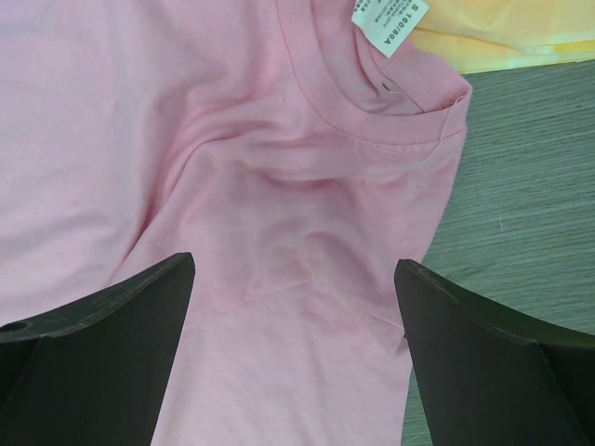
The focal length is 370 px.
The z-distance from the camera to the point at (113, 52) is 22 cm.
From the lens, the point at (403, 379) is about 24 cm away.
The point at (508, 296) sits 22 cm from the camera.
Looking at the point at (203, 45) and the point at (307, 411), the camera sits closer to the point at (203, 45).
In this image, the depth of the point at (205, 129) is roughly 22 cm.
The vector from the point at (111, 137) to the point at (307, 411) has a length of 22 cm.
